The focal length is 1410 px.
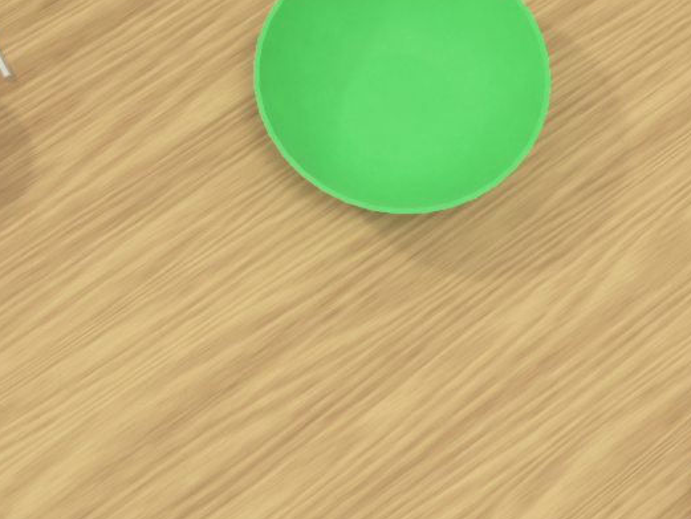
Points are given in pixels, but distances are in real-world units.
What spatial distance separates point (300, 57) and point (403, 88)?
0.213 feet

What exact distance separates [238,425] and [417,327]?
0.378ft

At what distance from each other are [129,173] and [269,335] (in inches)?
5.02

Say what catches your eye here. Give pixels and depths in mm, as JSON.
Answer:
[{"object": "bowl", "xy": [402, 77], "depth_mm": 848}]

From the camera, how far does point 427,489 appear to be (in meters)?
0.78

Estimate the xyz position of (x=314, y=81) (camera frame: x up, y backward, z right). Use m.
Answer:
(0.105, -0.839, -0.018)

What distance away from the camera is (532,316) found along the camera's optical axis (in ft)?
2.66

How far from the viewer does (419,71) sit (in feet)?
2.79

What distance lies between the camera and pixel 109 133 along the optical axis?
837 millimetres

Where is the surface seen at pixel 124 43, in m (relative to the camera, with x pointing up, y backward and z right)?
(0.130, -0.855, -0.133)

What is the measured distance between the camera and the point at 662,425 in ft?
2.60

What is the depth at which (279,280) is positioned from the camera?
0.81 meters

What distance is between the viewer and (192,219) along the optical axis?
0.82 meters

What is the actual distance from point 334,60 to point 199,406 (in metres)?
0.22

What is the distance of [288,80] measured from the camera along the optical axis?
2.705ft
